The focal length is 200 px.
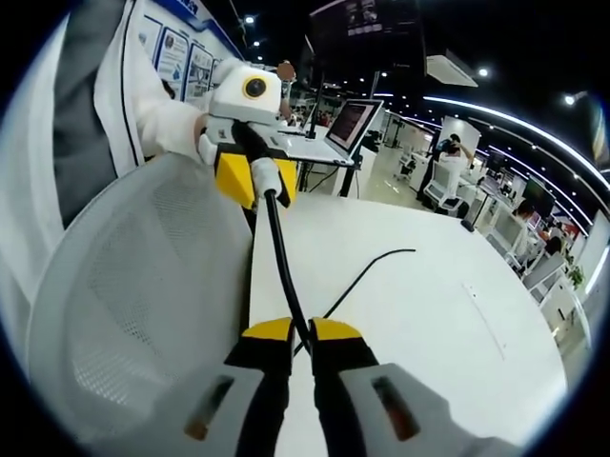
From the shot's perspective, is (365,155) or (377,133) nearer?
(365,155)

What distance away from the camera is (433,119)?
4.508 meters

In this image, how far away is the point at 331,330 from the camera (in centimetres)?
9.4

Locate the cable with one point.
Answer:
(279, 255)

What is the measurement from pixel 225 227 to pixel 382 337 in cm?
34.7

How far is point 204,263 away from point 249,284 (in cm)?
12.9

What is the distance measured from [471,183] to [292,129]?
278.3 cm

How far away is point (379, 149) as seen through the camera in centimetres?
542.1

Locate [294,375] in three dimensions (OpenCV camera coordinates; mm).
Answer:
(-15, 200, 223)

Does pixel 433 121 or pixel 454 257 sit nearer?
pixel 454 257

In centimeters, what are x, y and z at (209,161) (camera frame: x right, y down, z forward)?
(-8.5, -6.1, 15.8)

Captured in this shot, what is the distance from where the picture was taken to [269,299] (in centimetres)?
32.7

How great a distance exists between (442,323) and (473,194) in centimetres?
316.0

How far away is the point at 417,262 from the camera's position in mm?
501

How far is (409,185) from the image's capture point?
421.3 cm

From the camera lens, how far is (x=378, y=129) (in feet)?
17.085

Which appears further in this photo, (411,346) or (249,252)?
(249,252)

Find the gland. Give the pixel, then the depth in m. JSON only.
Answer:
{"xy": [264, 176], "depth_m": 0.140}

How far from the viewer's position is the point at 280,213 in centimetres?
56.8
